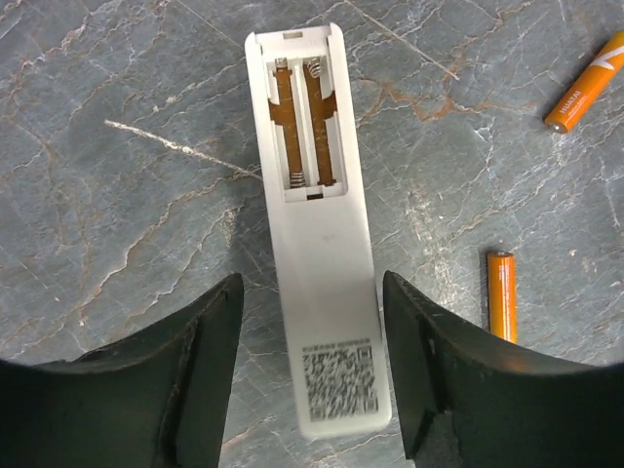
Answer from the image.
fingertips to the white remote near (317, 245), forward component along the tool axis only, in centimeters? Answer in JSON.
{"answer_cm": 0.7}
